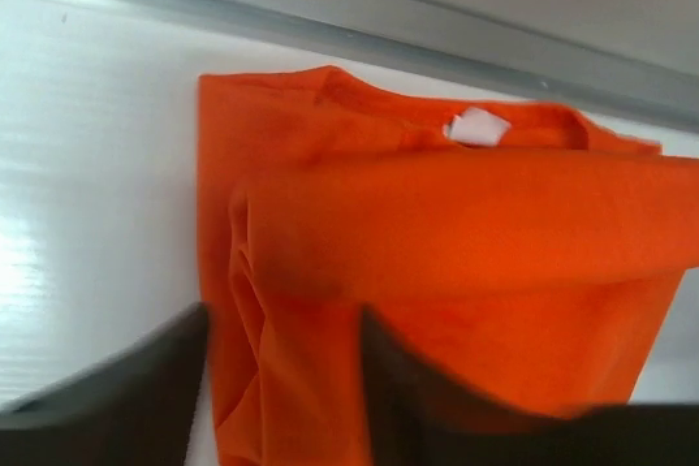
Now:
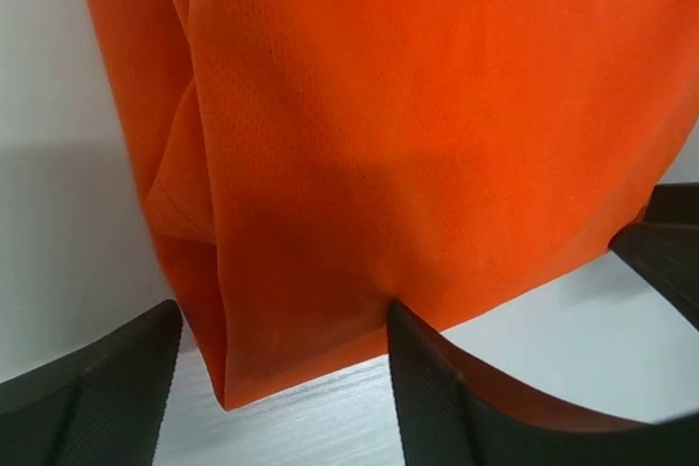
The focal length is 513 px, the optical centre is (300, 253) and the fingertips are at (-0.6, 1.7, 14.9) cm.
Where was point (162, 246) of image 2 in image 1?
[224, 460]
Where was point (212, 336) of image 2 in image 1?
out of view
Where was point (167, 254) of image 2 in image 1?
out of view
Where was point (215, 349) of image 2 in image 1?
out of view
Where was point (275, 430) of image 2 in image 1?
out of view
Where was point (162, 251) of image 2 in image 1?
[224, 463]
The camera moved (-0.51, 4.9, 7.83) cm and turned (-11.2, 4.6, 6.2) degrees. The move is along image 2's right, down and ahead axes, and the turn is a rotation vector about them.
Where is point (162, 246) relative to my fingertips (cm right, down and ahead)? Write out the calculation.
Same point in image 1: (224, 460)
Lens distortion: small
Corrected for the turn = (224, 460) rotated by (11.2, -4.6, -6.2) degrees = (204, 361)
Shift in y = 361 − 246 = 115 px
Pixels from centre = 361 − 253 = 108 px
Depth = (focal length × move down − pixels from centre × move ahead) / shift = (513 × 4.9 − 108 × 7.83) / 115 = (2513.7 − 845.64) / 115 = 1668.06 / 115 = 14.5 cm
Right of the camera = (x − centre x) × depth / focal length = (162 − 300) × 14.5 / 513 = -3.9 cm
Down from the camera = (y − centre y) × depth / focal length = (246 − 253) × 14.5 / 513 = -0.2 cm
From the fingertips = (right, down, depth) − fingertips = (-3.9, -0.2, 14.5) − (-0.6, 1.7, 14.9) = (-3.3, -1.9, -0.4) cm
Between the fingers? maybe
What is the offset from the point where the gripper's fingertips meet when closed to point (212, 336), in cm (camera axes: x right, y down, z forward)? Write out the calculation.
Same point in image 1: out of view, so can't triangulate
Depth by eye ≈ 14.6 cm
Right of the camera = (x − centre x) × depth / focal length = (212 − 300) × 14.6 / 513 = -2.5 cm
Down from the camera = (y − centre y) × depth / focal length = (336 − 253) × 14.6 / 513 = 2.4 cm
From the fingertips = (right, down, depth) − fingertips = (-2.5, 2.4, 14.6) − (-0.6, 1.7, 14.9) = (-1.9, 0.7, -0.3) cm
Between the fingers? yes
